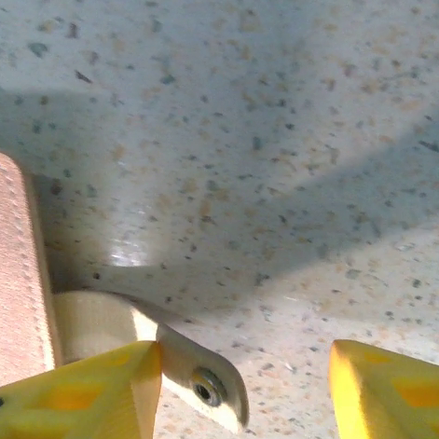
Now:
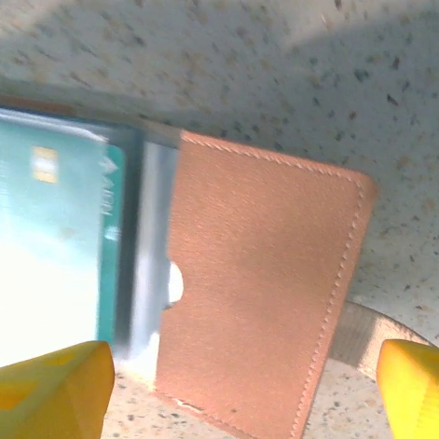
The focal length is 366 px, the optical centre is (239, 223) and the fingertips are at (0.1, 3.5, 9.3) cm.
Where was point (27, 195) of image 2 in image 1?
out of view
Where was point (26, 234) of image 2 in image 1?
out of view
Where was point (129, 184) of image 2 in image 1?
out of view
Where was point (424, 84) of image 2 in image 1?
[114, 54]
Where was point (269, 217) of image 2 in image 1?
out of view
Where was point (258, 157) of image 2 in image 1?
out of view
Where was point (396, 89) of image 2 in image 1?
[84, 64]
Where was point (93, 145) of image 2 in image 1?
out of view
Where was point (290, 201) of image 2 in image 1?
out of view
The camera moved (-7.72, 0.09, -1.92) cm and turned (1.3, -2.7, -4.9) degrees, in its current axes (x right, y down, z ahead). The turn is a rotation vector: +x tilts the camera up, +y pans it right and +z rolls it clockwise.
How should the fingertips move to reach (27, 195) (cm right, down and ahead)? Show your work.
Match in image 1: out of view, so can't triangulate
Depth ≈ 12.2 cm
Right of the camera = (x - centre x) × depth / focal length = (27 - 239) × 12.2 / 366 = -7.1 cm
Down from the camera = (y - centre y) × depth / focal length = (195 - 223) × 12.2 / 366 = -0.9 cm
From the fingertips = (right, down, depth) - fingertips = (-7.1, -0.9, 12.2) - (0.1, 3.5, 9.3) = (-7.2, -4.4, 2.9) cm
Between the fingers? no
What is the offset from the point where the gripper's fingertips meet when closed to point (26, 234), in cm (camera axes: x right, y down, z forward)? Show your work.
Match in image 1: out of view, so can't triangulate
Depth ≈ 12.7 cm
Right of the camera = (x - centre x) × depth / focal length = (26 - 239) × 12.7 / 366 = -7.4 cm
Down from the camera = (y - centre y) × depth / focal length = (234 - 223) × 12.7 / 366 = 0.4 cm
From the fingertips = (right, down, depth) - fingertips = (-7.4, 0.4, 12.7) - (0.1, 3.5, 9.3) = (-7.5, -3.1, 3.4) cm
Between the fingers? no
